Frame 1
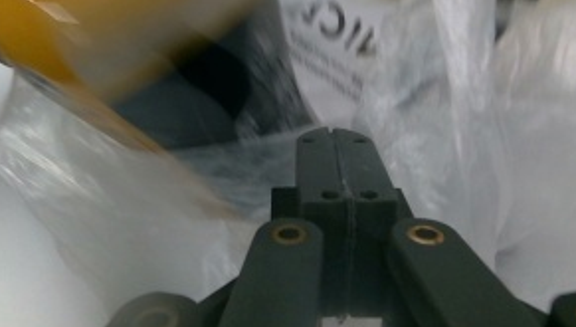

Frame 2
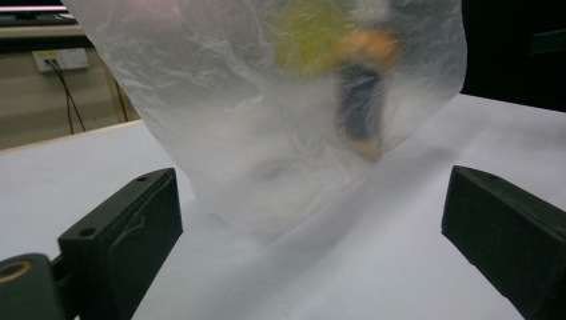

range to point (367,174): 310 millimeters.
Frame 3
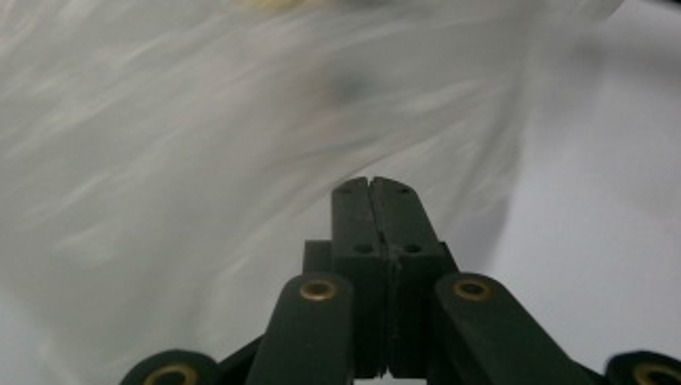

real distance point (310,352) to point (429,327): 26 millimeters.
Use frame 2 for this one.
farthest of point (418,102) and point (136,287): Point (418,102).
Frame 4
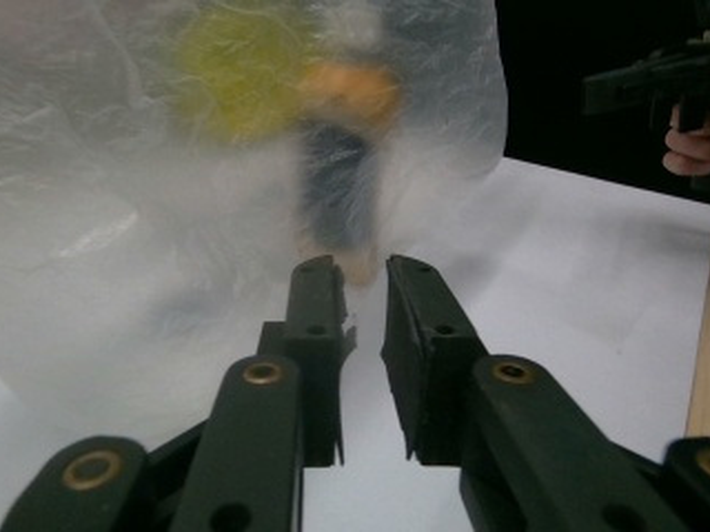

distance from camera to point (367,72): 273 millimeters.
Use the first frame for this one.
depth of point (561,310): 55 millimeters.
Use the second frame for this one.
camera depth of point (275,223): 233 millimeters.
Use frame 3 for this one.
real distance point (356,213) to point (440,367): 35 millimeters.
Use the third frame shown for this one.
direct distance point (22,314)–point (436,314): 194 millimeters.
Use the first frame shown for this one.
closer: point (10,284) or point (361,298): Point (361,298).
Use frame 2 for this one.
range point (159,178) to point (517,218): 94 millimeters.
